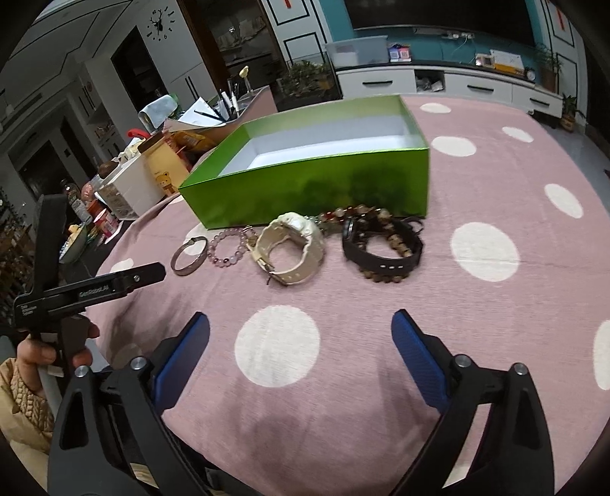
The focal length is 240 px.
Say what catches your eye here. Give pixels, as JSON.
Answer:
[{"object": "beige knit sleeve", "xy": [19, 405]}]

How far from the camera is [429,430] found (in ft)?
0.312

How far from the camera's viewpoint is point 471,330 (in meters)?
0.127

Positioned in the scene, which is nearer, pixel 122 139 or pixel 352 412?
pixel 352 412

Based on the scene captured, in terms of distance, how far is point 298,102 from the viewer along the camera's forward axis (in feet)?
5.209

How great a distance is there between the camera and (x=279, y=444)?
0.116 metres

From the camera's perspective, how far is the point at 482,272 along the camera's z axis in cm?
15.1

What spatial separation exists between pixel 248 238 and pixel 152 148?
31.4 centimetres

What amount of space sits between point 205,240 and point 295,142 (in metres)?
0.232

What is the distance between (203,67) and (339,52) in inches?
64.07

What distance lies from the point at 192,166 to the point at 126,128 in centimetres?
351.5

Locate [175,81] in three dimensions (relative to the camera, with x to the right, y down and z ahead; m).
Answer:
(-1.607, -2.102, 2.091)

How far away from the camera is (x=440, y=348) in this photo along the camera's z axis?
7.5 cm

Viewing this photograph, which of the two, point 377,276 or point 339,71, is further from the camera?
point 339,71

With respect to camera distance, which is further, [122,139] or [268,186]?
[122,139]

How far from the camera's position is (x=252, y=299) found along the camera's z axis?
20.7cm

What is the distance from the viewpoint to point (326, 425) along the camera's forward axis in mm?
119

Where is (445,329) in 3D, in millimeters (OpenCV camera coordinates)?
(102, 58, 136)
